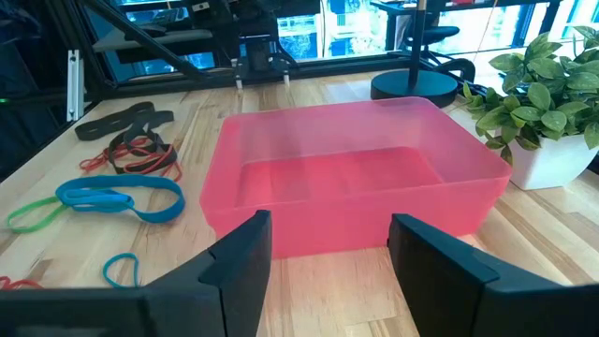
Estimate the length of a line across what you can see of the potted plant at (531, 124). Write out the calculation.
Real span: about 14.6 cm
Edge pixels: (531, 42), (531, 188)
Span in pixels = 188 - 42 = 146 px
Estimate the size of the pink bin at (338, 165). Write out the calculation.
Real span: about 25.3 cm
Edge pixels: (201, 193), (499, 159)
Span in pixels = sqrt((499 - 201)^2 + (193 - 159)^2) = 300 px
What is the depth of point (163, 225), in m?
0.313
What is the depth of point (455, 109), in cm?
51.4
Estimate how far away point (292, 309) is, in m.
0.225
